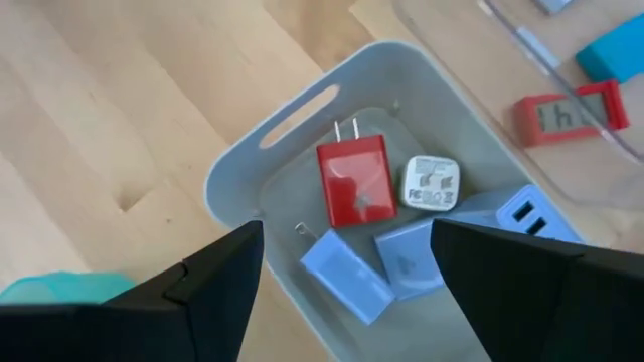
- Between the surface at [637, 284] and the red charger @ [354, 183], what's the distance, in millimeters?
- Approx. 167 mm.
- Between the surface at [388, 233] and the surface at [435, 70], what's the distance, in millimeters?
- Approx. 101 mm.
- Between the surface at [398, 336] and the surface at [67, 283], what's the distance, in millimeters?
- Approx. 213 mm.
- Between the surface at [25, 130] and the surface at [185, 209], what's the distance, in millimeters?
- Approx. 149 mm.
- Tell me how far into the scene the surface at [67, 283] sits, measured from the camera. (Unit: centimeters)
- Approx. 19 cm.
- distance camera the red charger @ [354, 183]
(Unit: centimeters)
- Approx. 21 cm.
